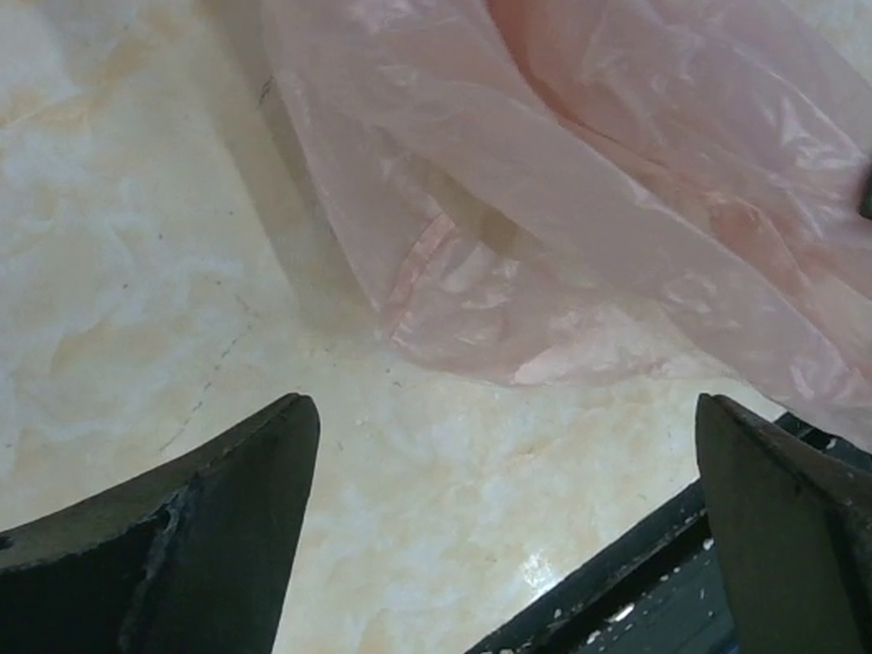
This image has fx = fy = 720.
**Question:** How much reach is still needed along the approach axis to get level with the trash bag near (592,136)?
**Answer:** About 6.2 centimetres, forward only.

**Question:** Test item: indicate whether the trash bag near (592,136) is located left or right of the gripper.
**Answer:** right

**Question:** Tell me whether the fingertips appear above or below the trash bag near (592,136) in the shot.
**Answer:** The fingertips appear below the trash bag near (592,136) in the shot.

